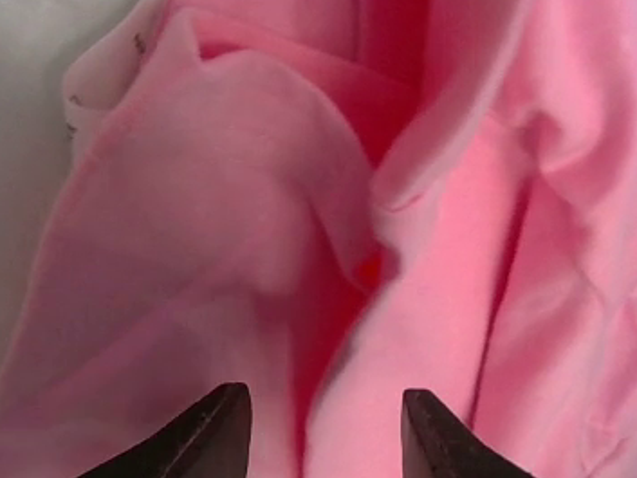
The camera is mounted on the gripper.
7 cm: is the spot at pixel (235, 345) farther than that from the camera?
yes
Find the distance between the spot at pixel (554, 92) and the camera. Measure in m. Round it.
0.15 m
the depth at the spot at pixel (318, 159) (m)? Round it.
0.15 m
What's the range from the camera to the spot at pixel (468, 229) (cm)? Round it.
19 cm
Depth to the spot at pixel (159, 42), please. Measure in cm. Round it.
12 cm
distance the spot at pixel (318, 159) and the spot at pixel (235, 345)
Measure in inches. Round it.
2 in
